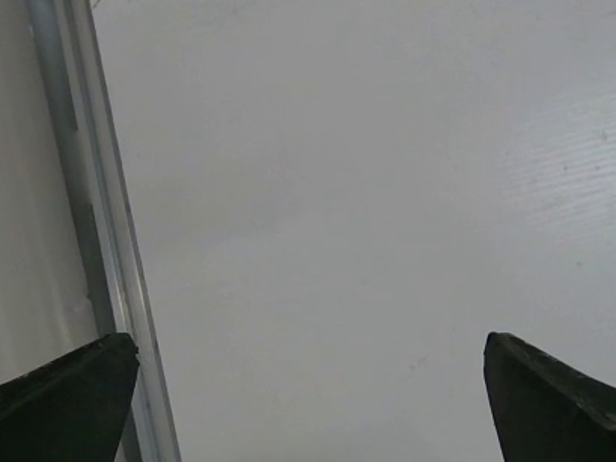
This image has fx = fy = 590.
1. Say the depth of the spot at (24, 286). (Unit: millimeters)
478
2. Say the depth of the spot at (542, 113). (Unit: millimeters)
419
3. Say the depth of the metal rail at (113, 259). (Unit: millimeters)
521
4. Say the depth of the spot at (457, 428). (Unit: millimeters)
410
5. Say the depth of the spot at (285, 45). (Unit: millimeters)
479
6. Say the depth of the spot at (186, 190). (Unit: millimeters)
488
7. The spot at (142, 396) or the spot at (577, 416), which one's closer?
spot at (577, 416)
